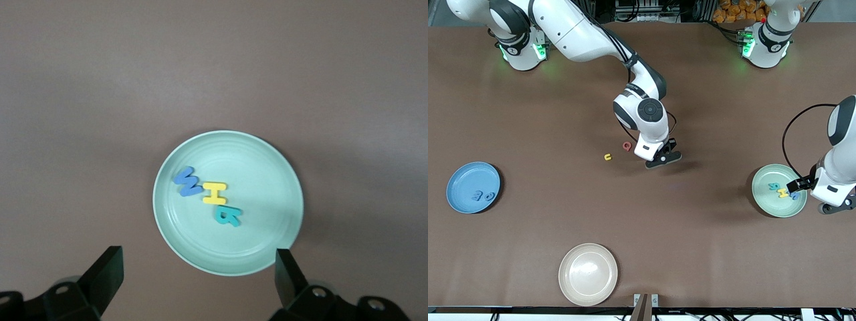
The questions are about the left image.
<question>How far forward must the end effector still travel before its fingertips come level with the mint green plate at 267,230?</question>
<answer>The mint green plate at 267,230: 189 mm.</answer>
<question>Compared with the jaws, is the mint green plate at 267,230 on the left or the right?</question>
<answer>It's right for the mint green plate at 267,230.</answer>
